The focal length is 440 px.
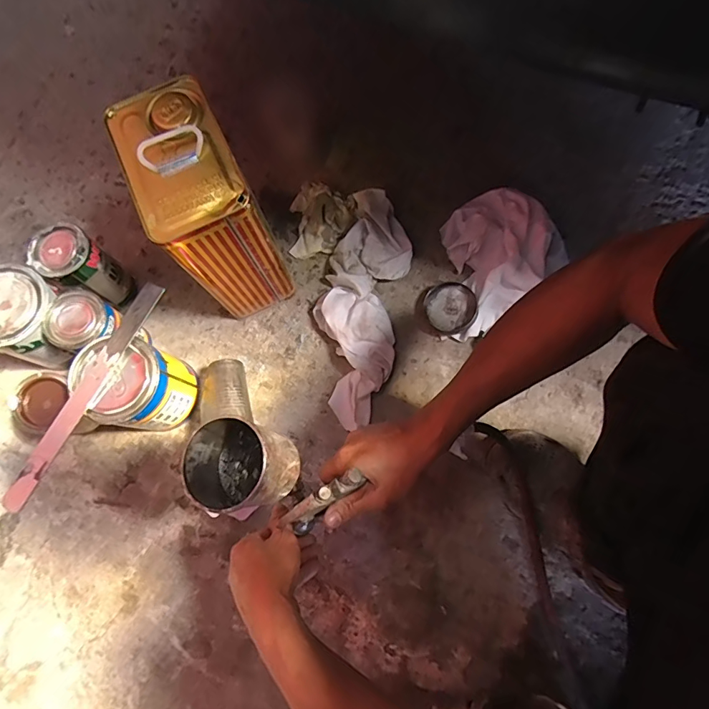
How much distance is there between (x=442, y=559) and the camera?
59.3 cm

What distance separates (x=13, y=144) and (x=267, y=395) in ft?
1.942

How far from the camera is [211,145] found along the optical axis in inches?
17.20

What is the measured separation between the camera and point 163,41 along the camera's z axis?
757mm

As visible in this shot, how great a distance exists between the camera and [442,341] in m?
0.645

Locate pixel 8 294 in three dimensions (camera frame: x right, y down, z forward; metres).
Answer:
(-0.417, -0.072, 0.534)

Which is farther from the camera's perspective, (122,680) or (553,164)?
(553,164)

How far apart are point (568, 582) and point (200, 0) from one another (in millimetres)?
1096

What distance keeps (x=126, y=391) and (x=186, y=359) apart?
146 millimetres

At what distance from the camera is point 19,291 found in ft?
1.759

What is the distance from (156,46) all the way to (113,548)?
80.4 centimetres

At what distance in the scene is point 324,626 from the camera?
1.876 ft

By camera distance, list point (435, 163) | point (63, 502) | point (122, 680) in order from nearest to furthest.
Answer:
1. point (122, 680)
2. point (63, 502)
3. point (435, 163)

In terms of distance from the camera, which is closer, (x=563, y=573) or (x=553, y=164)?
(x=563, y=573)

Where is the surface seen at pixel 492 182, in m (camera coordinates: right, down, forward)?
(0.213, -0.267, 0.684)

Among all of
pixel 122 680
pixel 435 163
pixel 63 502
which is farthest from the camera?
pixel 435 163

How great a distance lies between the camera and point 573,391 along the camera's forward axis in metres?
0.637

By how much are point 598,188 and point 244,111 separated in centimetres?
56.9

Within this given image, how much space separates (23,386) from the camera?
1.758 feet

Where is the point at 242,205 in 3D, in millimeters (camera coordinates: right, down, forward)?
(-106, -141, 418)

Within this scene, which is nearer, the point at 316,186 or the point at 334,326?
the point at 334,326

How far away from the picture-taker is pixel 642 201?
0.681 m

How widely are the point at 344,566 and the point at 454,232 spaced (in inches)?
19.61
